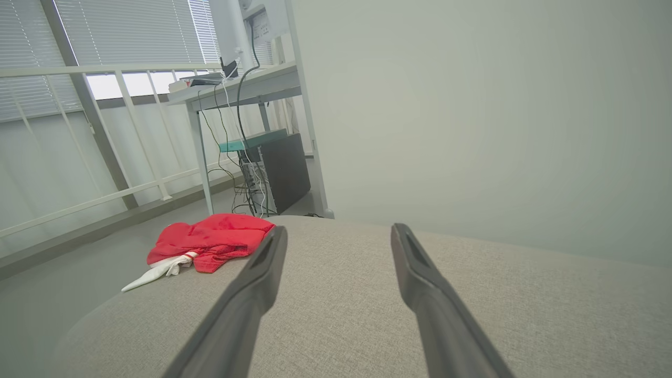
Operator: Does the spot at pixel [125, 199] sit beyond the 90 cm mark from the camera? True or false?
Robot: true
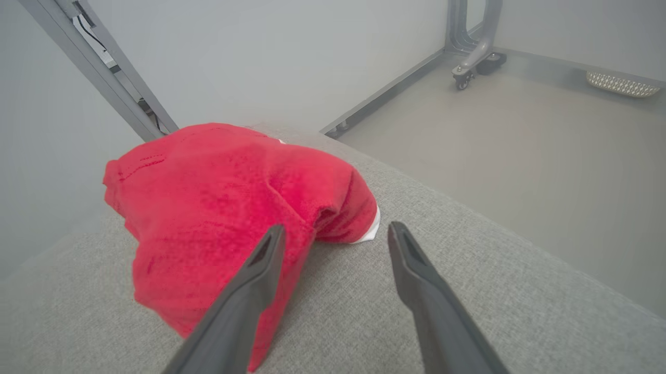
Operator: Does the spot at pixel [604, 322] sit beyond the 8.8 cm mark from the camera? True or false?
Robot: true
